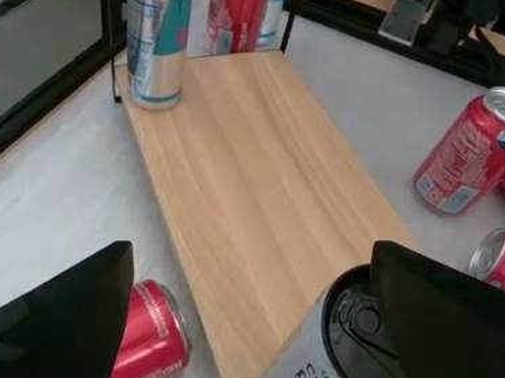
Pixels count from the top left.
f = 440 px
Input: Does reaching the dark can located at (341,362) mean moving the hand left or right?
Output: right
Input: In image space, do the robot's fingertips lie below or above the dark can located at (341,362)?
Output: above
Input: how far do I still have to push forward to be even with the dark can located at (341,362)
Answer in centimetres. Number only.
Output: 1.6
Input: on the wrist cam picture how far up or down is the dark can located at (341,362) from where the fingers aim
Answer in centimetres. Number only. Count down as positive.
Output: 4.7
